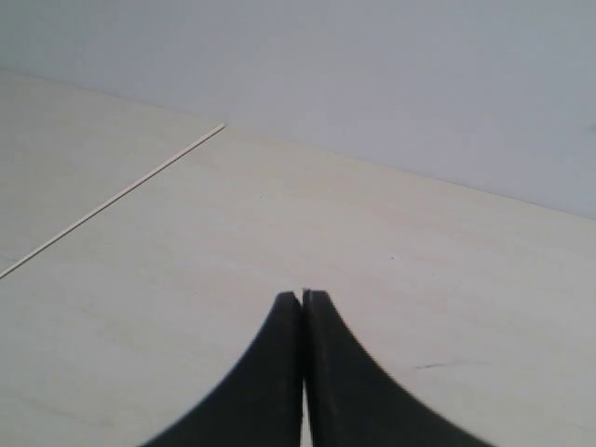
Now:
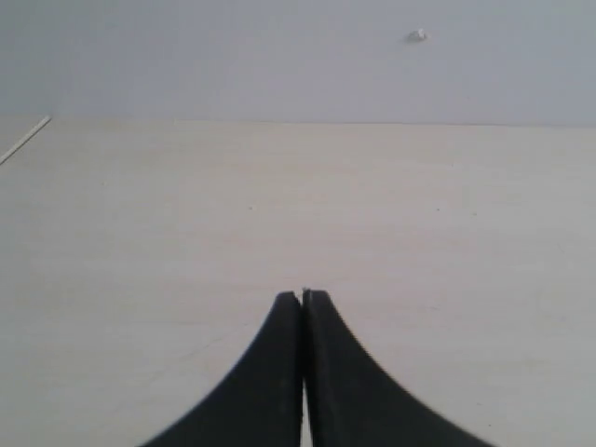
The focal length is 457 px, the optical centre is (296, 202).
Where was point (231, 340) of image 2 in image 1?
hidden
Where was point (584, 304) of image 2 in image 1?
out of view
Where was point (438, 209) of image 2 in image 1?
out of view
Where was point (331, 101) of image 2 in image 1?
[495, 174]
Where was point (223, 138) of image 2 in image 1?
[376, 184]
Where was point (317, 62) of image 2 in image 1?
[492, 134]
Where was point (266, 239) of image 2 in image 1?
[407, 298]
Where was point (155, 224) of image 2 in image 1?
[303, 251]
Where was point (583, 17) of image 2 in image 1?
out of view
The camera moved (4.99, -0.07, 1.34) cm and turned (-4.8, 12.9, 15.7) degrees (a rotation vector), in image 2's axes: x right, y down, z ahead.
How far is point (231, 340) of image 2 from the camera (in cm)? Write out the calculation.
Same point in image 1: hidden, so can't triangulate
Estimated depth ≈ 34.4 cm
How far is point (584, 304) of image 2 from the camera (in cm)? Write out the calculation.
Same point in image 1: out of view, so can't triangulate
Estimated depth ≈ 38.0 cm
